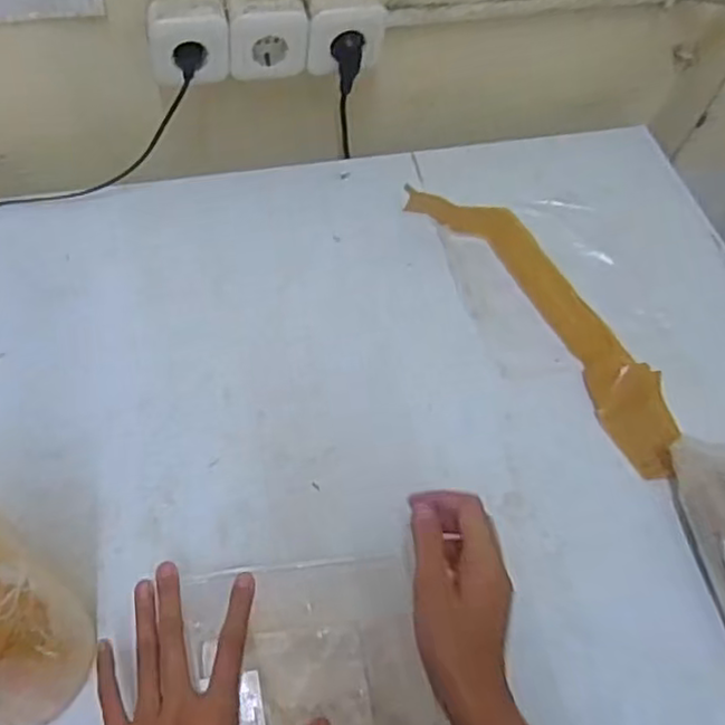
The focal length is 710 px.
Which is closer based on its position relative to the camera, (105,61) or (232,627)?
(232,627)

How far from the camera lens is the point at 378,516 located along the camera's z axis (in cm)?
62.7

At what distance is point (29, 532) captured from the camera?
57.2 cm

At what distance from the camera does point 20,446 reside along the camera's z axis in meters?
0.608

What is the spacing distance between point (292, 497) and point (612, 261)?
41.4 cm

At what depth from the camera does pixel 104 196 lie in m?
0.755

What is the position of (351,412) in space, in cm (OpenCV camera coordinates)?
(-1.3, 4.3, 66.2)

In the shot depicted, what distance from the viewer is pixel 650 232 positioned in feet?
2.651

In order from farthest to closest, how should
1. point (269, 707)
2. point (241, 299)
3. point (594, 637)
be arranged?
point (241, 299) → point (594, 637) → point (269, 707)

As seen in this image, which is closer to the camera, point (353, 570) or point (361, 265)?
point (353, 570)

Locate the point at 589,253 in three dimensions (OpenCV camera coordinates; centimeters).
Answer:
(22.9, -11.7, 77.9)

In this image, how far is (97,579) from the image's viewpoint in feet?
1.865

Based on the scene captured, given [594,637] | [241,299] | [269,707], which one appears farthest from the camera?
[241,299]

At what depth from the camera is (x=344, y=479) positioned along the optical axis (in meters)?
0.634

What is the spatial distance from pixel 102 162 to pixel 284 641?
59.5cm

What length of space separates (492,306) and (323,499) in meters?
0.262

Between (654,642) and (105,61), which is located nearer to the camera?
(654,642)

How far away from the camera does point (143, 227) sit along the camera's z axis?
744 millimetres

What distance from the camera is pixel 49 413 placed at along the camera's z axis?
2.054 ft

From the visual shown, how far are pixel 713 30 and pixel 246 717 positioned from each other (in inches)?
34.44

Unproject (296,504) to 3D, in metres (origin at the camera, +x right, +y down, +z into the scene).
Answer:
(-0.059, 0.118, 0.623)

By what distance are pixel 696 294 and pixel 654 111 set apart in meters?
0.357

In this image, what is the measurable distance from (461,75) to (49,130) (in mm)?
518
